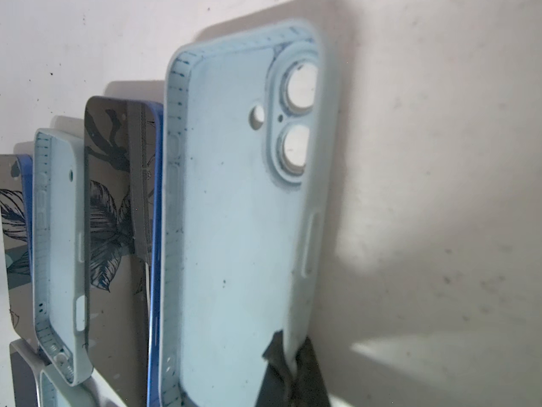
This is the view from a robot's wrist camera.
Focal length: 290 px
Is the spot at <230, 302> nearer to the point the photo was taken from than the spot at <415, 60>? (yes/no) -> no
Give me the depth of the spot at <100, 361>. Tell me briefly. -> It's roughly 18 cm from the lens.
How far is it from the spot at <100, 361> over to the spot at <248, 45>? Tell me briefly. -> My estimate is 18 cm.
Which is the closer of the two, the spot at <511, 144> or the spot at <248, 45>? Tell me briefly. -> Looks like the spot at <511, 144>.
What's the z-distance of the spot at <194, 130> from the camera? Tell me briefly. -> The spot at <194, 130> sits about 12 cm away.
